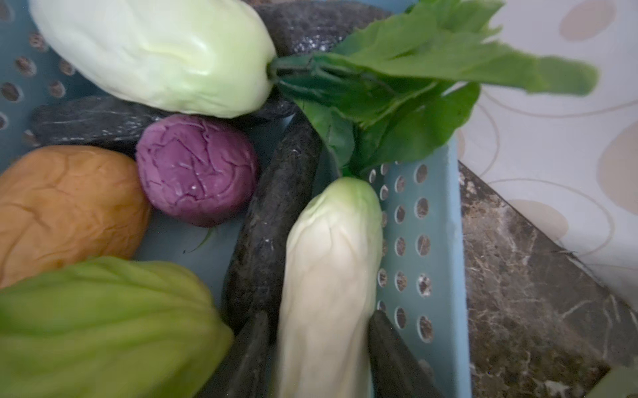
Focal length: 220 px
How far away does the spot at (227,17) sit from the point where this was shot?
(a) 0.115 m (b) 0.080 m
(b) 0.080 m
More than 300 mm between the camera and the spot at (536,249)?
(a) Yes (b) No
(b) No
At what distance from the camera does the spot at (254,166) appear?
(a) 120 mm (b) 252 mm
(a) 120 mm
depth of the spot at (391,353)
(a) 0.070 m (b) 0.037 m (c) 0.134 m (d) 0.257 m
(a) 0.070 m
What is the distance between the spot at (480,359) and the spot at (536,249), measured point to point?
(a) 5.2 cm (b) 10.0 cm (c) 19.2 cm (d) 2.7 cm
(b) 10.0 cm
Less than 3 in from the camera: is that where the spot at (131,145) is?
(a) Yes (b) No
(b) No
